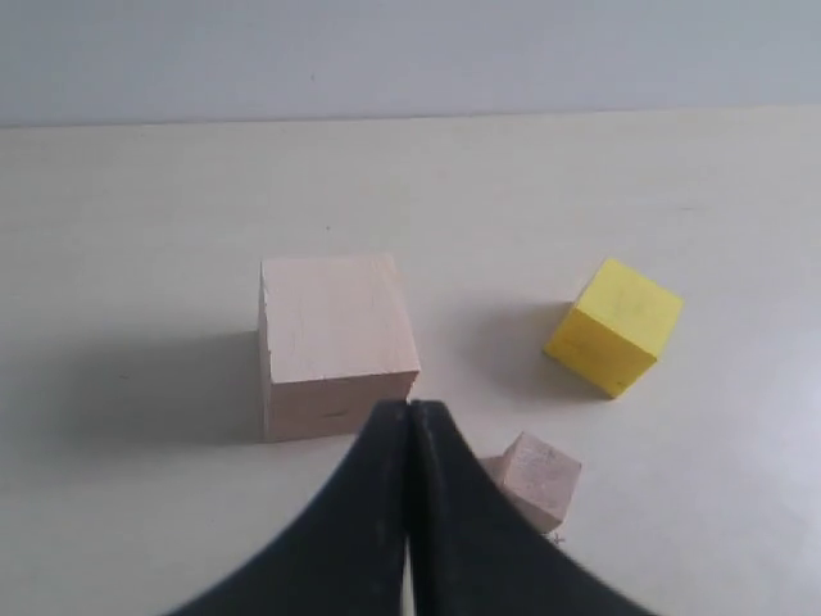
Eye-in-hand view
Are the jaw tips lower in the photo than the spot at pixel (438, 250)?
yes

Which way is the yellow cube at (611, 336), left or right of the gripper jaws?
right

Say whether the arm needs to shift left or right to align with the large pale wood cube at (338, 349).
left

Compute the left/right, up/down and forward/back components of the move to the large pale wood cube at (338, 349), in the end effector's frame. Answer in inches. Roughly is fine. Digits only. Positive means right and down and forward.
-2, 3, 8

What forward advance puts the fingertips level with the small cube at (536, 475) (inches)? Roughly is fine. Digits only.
8

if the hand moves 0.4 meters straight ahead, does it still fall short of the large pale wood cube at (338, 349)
no

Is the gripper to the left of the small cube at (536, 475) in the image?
yes

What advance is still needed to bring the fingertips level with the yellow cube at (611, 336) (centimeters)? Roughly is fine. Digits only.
27

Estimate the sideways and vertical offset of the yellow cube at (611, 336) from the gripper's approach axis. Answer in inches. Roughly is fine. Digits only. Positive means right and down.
5, 4

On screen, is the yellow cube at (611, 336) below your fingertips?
no

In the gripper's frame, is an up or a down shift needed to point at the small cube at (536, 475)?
down

